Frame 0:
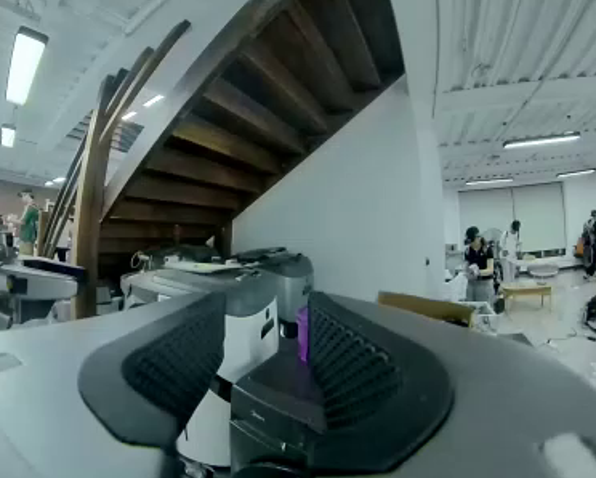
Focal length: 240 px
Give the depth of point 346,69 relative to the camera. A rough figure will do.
139 cm
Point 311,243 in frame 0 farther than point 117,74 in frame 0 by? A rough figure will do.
90 cm
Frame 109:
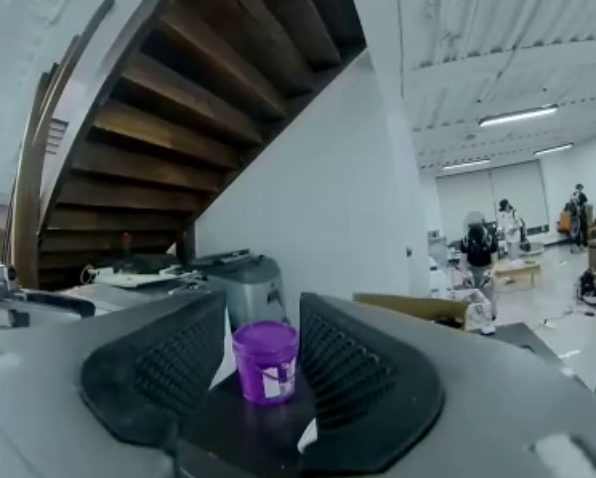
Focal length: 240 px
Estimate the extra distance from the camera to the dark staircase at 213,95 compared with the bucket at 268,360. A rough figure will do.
57 cm
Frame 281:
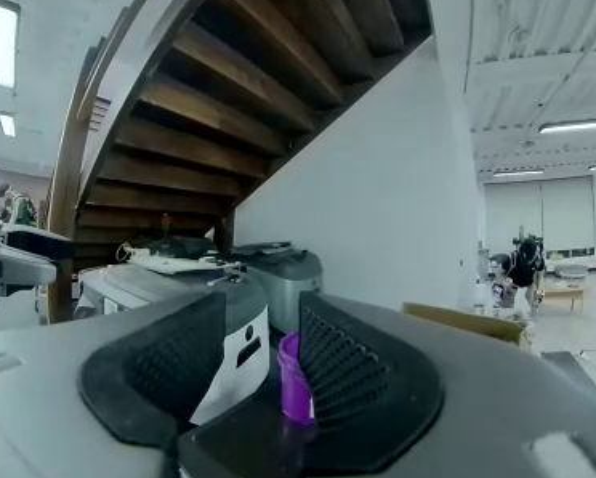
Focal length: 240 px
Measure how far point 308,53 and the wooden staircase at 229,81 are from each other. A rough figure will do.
45 cm
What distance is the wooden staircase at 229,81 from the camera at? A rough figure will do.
90 cm
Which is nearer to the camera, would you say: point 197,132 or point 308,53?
Point 308,53
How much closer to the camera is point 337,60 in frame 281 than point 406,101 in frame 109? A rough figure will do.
107 cm
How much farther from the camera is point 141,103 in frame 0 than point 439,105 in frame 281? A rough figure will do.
25 cm
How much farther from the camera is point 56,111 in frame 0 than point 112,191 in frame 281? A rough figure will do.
47 cm
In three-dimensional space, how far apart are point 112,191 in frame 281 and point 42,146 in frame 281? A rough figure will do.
388 cm
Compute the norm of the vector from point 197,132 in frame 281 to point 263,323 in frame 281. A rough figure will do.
106 cm
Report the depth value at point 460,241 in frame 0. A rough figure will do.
501 cm
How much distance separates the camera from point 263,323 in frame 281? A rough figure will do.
90 cm
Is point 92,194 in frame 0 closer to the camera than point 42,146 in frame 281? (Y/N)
Y
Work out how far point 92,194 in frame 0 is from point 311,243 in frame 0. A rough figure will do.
169 cm
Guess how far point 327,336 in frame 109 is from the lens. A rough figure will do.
10 cm
